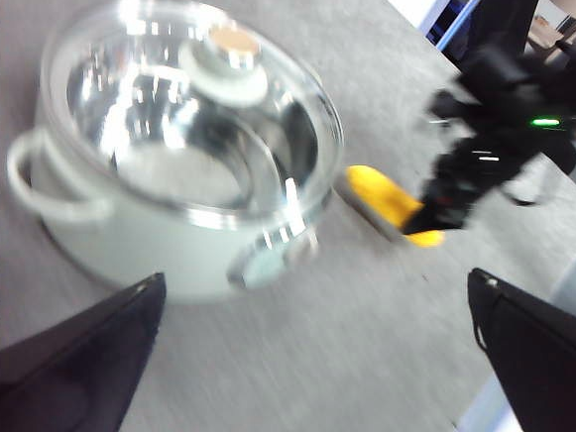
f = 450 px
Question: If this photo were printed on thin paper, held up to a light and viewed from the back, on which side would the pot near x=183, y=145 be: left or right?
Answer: right

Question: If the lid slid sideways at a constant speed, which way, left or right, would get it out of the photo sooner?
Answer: left

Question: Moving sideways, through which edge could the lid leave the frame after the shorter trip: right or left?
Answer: left

